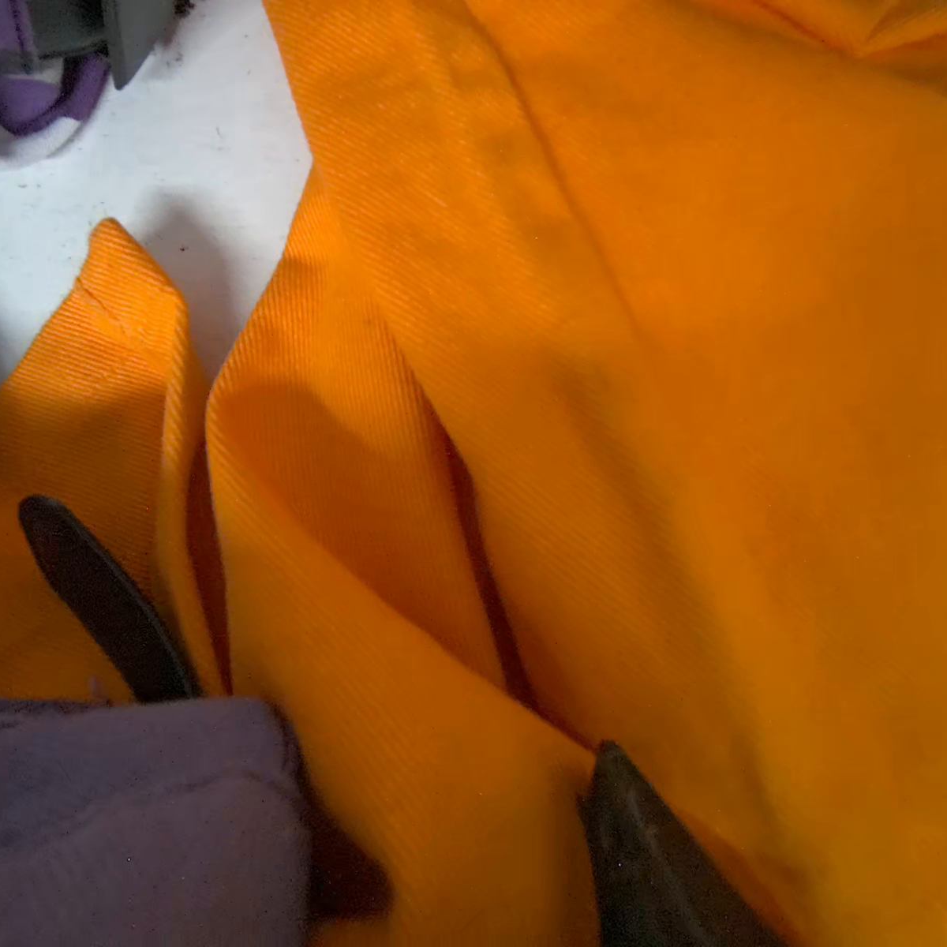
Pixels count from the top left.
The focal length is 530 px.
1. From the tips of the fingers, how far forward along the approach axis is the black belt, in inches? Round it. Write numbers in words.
Four inches.
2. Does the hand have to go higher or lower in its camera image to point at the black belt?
Up.
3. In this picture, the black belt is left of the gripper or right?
Left.
